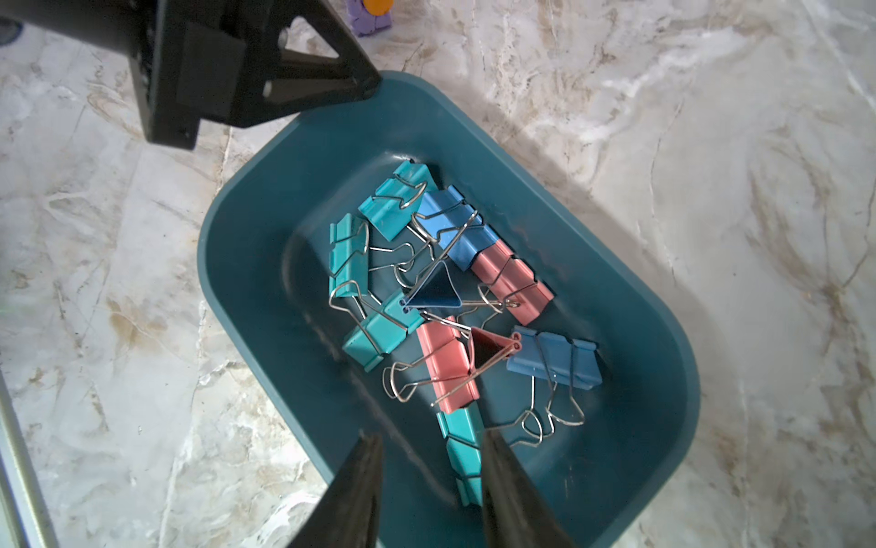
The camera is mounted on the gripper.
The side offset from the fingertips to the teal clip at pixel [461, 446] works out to 1.7 centimeters to the right.
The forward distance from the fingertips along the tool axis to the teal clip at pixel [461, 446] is 6.1 centimeters.
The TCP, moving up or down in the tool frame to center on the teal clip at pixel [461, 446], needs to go 8.4 centimeters down.
